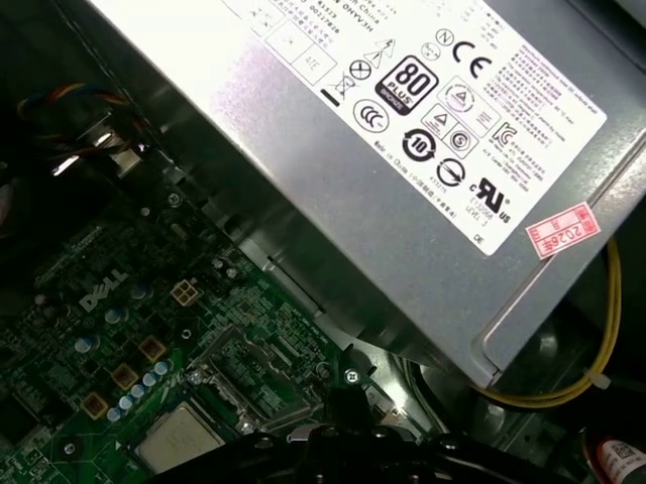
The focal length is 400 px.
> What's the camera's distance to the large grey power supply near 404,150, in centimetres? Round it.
Roughly 8 centimetres.
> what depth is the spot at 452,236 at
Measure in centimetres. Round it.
About 8 centimetres from the camera.
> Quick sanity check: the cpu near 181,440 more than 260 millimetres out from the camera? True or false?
false
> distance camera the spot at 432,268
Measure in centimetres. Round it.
Maybe 8 centimetres.
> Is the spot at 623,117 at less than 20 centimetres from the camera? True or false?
true
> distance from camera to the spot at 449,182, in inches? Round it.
That's 3 inches.
